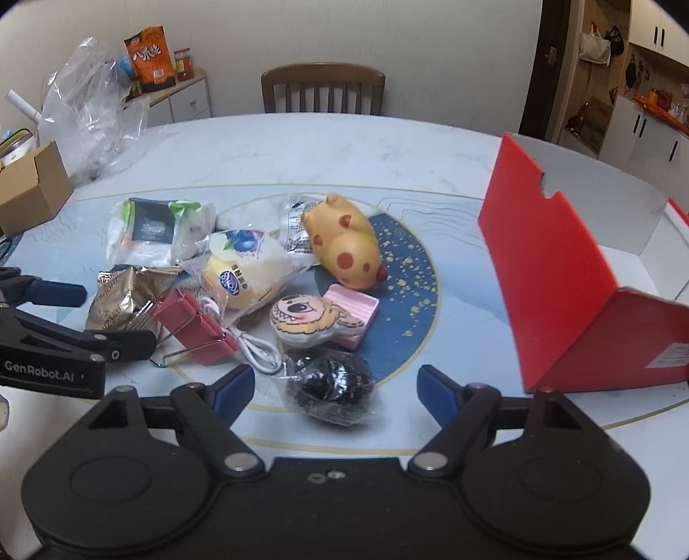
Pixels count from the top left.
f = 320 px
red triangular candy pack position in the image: red triangular candy pack not found
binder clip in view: true
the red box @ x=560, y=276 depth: 16.5 cm
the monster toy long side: 4.7 cm
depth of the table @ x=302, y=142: 45.8 cm
